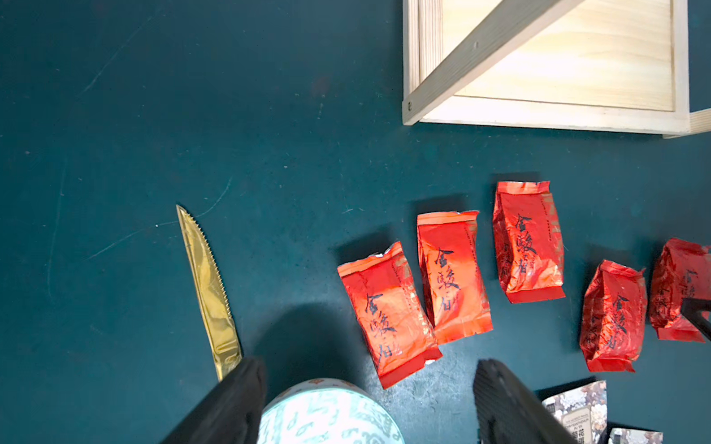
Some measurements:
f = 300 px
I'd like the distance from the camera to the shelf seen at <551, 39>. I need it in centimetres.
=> Roughly 25.7 centimetres
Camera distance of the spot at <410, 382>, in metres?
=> Roughly 0.267 metres
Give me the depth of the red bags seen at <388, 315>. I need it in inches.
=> Roughly 9.2 inches
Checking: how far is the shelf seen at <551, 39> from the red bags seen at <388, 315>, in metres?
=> Roughly 0.270 metres
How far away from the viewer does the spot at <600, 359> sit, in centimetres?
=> Roughly 28.6 centimetres
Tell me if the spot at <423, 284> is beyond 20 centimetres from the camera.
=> Yes
